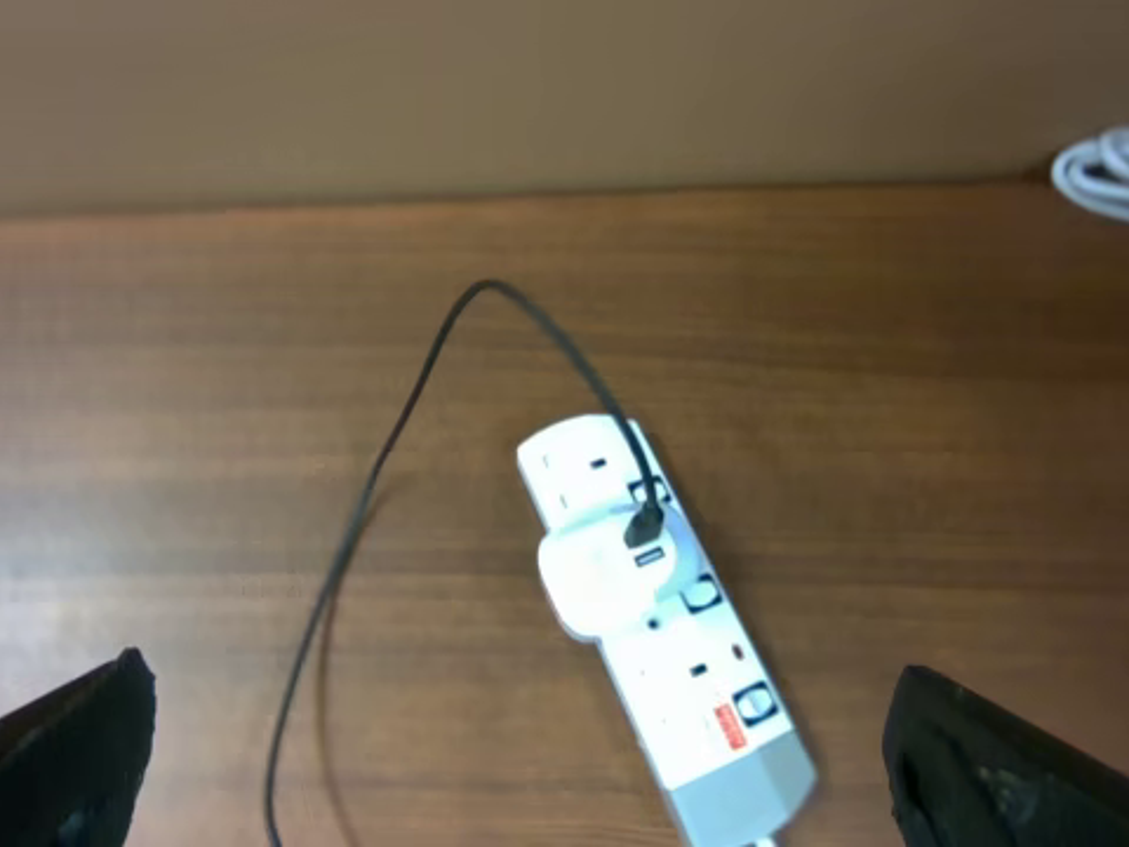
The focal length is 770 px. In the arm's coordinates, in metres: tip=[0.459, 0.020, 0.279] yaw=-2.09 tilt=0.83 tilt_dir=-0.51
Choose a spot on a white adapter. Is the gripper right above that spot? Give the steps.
White adapter: at (638, 598)
Where the gripper would land: (525, 735)
Offset right in the image: about 0.049 m
Offset up in the image: about 0.056 m
Image right, in the arm's axes = (cos(yaw), sin(yaw)) = (cos(-2.09), sin(-2.09)) = (-0.496, -0.868)
Image up, in the arm's axes = (-sin(yaw), cos(yaw)) = (0.868, -0.496)
Move = offset right * image right + offset up * image up = 0.049 * (-0.496, -0.868) + 0.056 * (0.868, -0.496) = (0.024, -0.070) m
New position = tip + move = (0.459, 0.020) + (0.024, -0.070) = (0.483, -0.050) m
Length of the move = sqrt(0.024^2 + (-0.070)^2) = 0.074 m
Lined up (within 0.02 m)? 0.074 >= 0.02, so no
